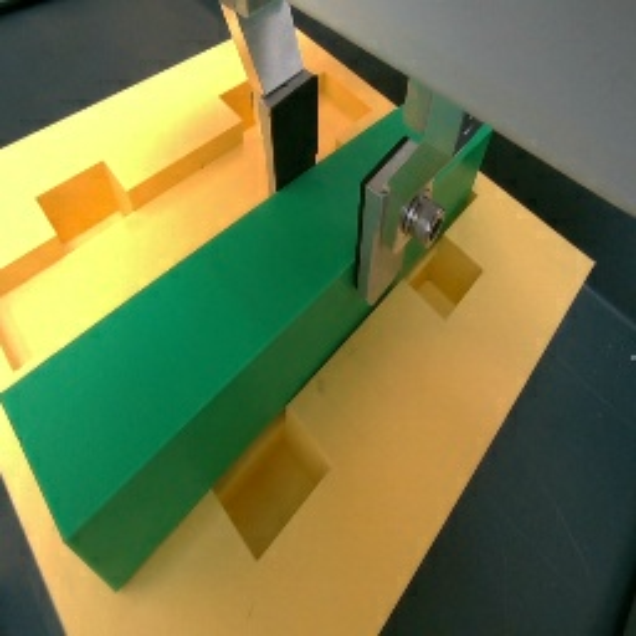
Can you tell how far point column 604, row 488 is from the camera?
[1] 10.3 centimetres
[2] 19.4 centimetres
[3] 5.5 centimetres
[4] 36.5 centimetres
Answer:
2
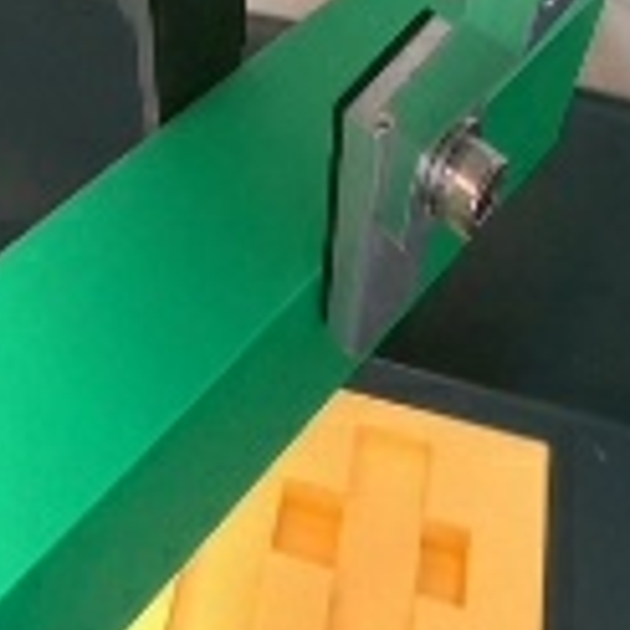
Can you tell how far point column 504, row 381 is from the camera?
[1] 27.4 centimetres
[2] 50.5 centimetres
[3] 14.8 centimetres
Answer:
2
